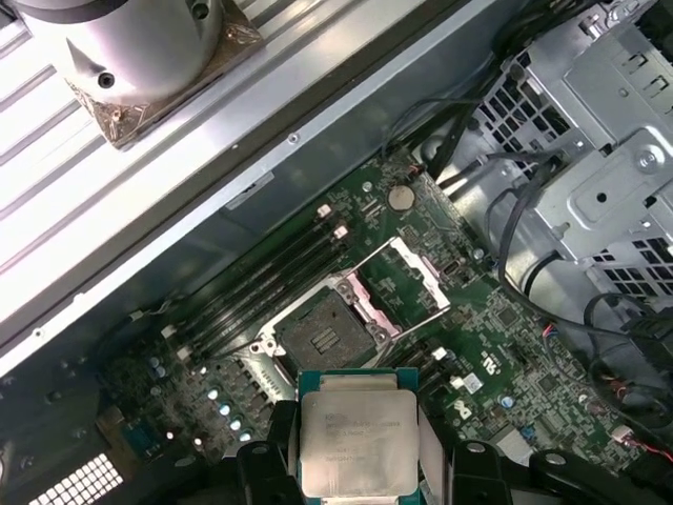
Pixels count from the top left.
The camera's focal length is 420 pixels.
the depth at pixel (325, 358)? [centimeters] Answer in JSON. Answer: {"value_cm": 31.8}
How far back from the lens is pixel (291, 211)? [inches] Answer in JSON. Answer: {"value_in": 12.7}
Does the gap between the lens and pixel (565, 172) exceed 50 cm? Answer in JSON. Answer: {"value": false}
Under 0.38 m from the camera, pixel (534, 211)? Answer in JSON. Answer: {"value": true}
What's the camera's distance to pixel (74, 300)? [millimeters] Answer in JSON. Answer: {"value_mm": 178}
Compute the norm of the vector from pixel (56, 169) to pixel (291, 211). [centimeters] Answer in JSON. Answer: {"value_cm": 21.7}
